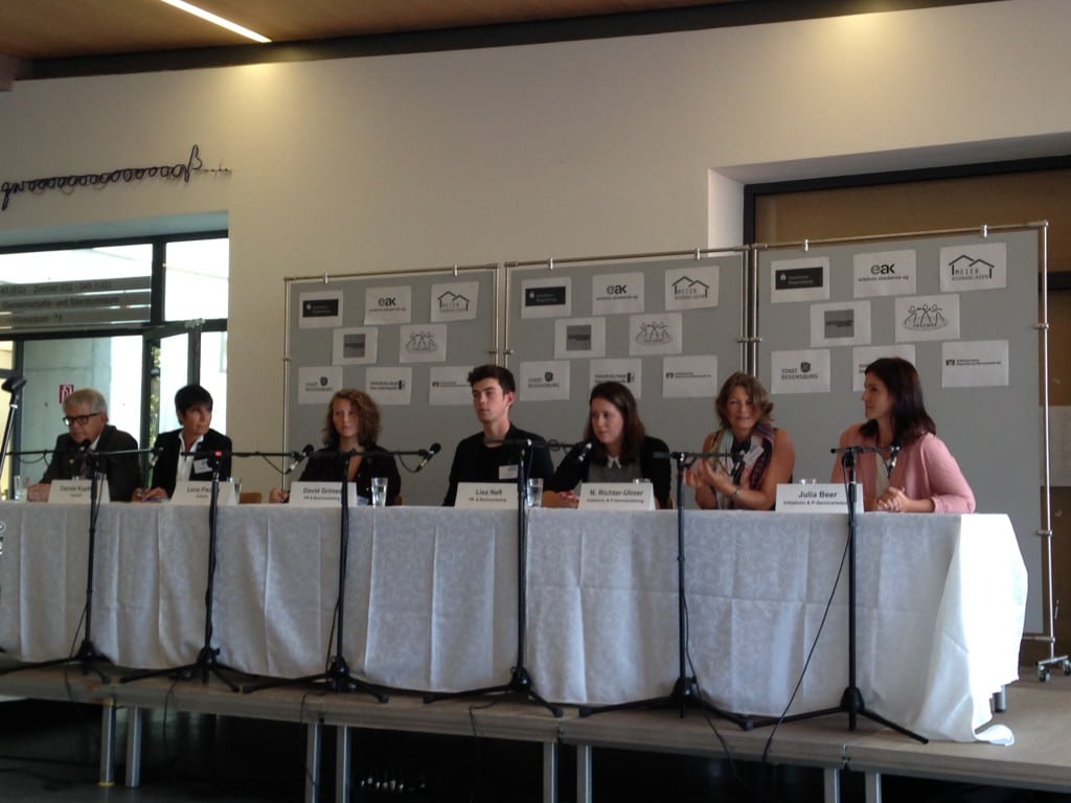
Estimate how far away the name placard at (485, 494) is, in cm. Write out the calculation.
Endpoints: (455, 496), (517, 496)
Actual size ≈ 18.3 cm
Apparent size = 517 − 455 = 62 px
Focal length ≈ 1220 px
Depth = focal length × actual size / apparent size = 1220 × 18.3 / 62 = 360.1 cm
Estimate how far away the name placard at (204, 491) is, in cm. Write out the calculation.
Endpoints: (173, 493), (238, 492)
Actual size ≈ 21.5 cm
Apparent size = √((238 − 173)² + (493 − 492)²) = 65 px
Depth = focal length × actual size / apparent size = 1220 × 21.5 / 65 = 403.5 cm
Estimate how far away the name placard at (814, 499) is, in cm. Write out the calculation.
Endpoints: (775, 498), (863, 498)
Actual size ≈ 22.9 cm
Apparent size = 863 − 775 = 88 px
Depth = focal length × actual size / apparent size = 1220 × 22.9 / 88 = 317.5 cm
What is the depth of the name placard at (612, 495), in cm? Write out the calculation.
Endpoints: (578, 497), (655, 496)
Actual size ≈ 21.6 cm
Apparent size = √((655 − 578)² + (497 − 496)²) = 77 px
Depth = focal length × actual size / apparent size = 1220 × 21.6 / 77 = 342.2 cm
